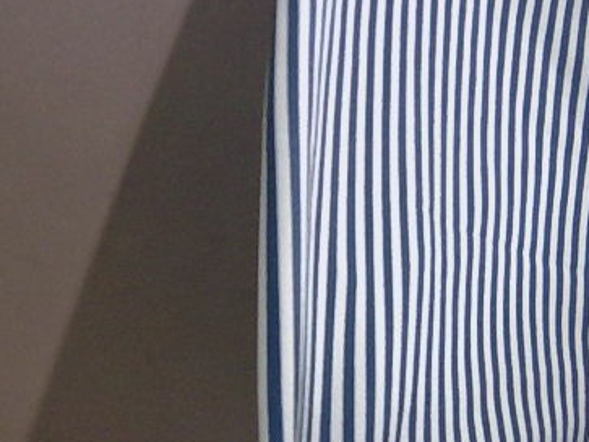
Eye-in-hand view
The scene depth at the surface at (562, 125) is 272 mm.
The surface at (581, 301) sits 272 mm from the camera.
Seen from the camera, the surface at (36, 350) lies at a depth of 251 mm.
The image puts the surface at (422, 431) at a depth of 239 mm.
The surface at (362, 268) appears at a camera distance of 236 mm.
The segment joining the surface at (362, 268) and the surface at (124, 135) has a length of 93 mm.
Judging by eye, the surface at (482, 64) is 263 mm from the camera.
